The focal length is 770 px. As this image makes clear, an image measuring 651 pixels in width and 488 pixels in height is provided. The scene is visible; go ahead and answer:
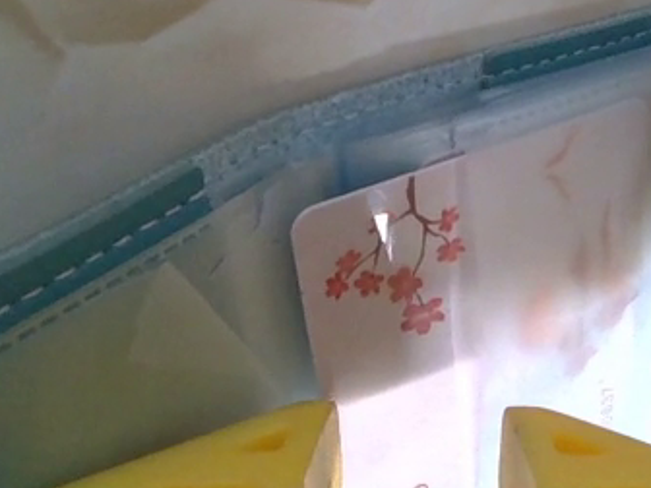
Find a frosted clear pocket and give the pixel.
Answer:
(622, 138)

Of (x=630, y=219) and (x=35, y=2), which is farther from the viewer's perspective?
(x=630, y=219)

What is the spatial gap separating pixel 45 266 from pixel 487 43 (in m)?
0.060

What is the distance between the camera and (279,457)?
0.259 ft

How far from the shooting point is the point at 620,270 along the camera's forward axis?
0.379 ft

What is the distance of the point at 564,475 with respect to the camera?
7.2cm

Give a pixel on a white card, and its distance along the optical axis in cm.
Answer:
(392, 275), 9.5 cm

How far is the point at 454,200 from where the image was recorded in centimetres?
9.5

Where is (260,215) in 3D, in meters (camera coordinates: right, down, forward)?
(-0.007, -0.003, 0.091)

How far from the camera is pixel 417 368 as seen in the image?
0.103m

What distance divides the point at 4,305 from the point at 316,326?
3.4 cm

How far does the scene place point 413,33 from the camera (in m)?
0.093

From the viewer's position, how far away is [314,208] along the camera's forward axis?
87 millimetres

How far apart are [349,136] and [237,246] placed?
0.019 m

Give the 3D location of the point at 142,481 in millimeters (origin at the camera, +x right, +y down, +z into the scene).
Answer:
(-17, 22, 76)

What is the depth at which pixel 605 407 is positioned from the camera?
0.127 meters

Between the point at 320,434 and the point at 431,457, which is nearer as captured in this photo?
the point at 320,434

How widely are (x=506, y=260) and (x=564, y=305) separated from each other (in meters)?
0.016
